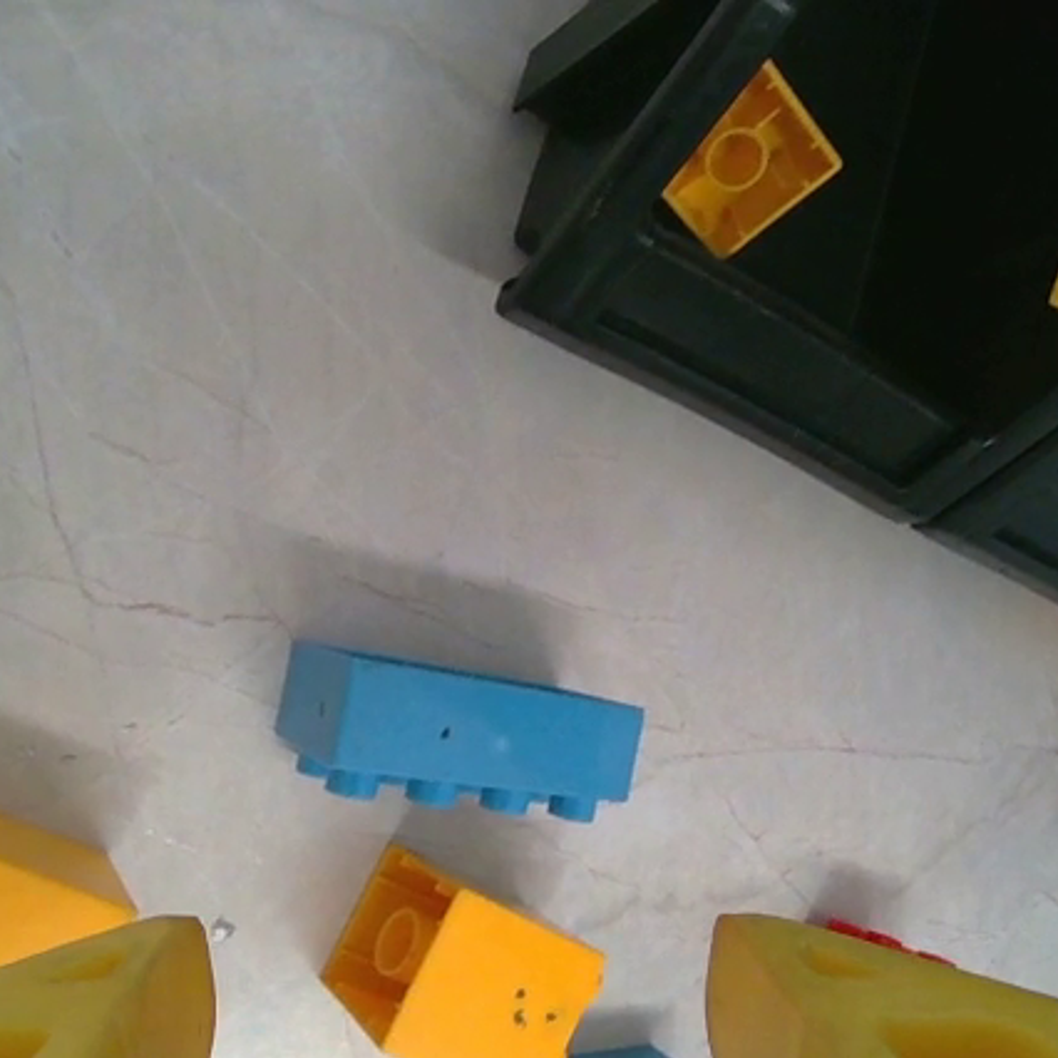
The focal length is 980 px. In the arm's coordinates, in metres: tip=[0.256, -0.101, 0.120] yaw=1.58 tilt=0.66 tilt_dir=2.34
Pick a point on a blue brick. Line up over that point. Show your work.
Blue brick: pixel (373, 721)
Spot straight below the gripper: (182, 780)
Error right in the picture ≈ 0.024 m
Error up in the picture ≈ 0.014 m
Picture right, in the arm's axes = (cos(yaw), sin(yaw)) = (cos(1.58), sin(1.58)) = (-0.009, 1.000)
Picture up, in the arm's axes = (-sin(yaw), cos(yaw)) = (-1.000, -0.009)
Move = error right * picture right + error up * picture up = 0.024 * (-0.009, 1.000) + 0.014 * (-1.000, -0.009) = (-0.014, 0.024) m
New position = tip + move = (0.256, -0.101) + (-0.014, 0.024) = (0.242, -0.077) m
Distance to move = sqrt((-0.014)^2 + 0.024^2) = 0.028 m
Lined up already (within 0.02 m)? 0.028 >= 0.02, so no
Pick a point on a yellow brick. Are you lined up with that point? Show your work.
Yellow brick: pixel (460, 987)
Spot straight below the gripper: (182, 780)
Error right in the picture ≈ 0.042 m
Error up in the picture ≈ -0.036 m
Picture right, in the arm's axes = (cos(yaw), sin(yaw)) = (cos(1.58), sin(1.58)) = (-0.009, 1.000)
Picture up, in the arm's axes = (-sin(yaw), cos(yaw)) = (-1.000, -0.009)
Move = error right * picture right + error up * picture up = 0.042 * (-0.009, 1.000) + (-0.036) * (-1.000, -0.009) = (0.036, 0.042) m
New position = tip + move = (0.256, -0.101) + (0.036, 0.042) = (0.292, -0.059) m
Distance to move = sqrt(0.036^2 + 0.042^2) = 0.055 m
Lined up (within 0.02 m)? 0.055 >= 0.02, so no
